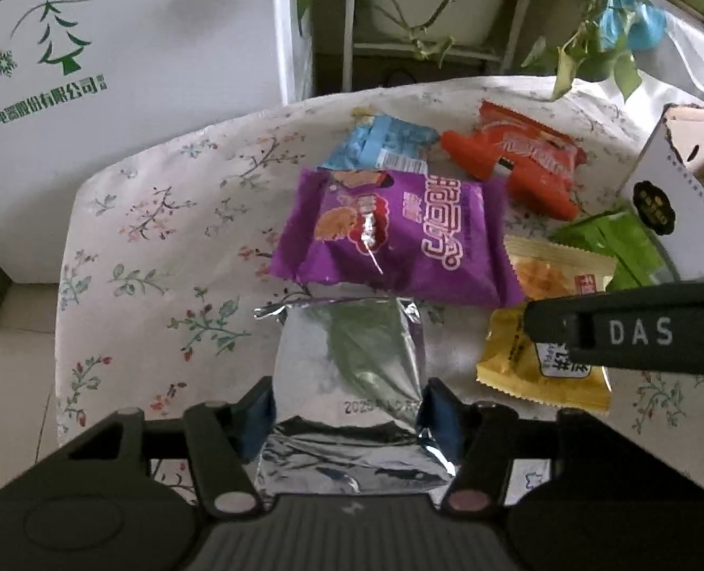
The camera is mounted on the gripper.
[INFO] how much farther the white appliance at 63,67 is than the silver foil snack pack at 351,387 (centimetres): 9.9
[INFO] how much farther point 296,62 is than point 624,268 (centimetres): 13.5
[INFO] how much farther point 446,123 is than point 337,152 (centimetres): 5.9
[INFO] how much farther point 584,29 is than point 553,404 (centimetres): 13.1
[INFO] 3D dist the silver foil snack pack at 351,387 to the white appliance at 63,67 (centimetres): 33.8
[INFO] point 337,152–point 553,404 distance (centimetres): 18.6
[INFO] Euclidean point 634,80–point 624,268 (centimetres): 35.6
[INFO] point 634,80 observed depth (centimetres): 35.5
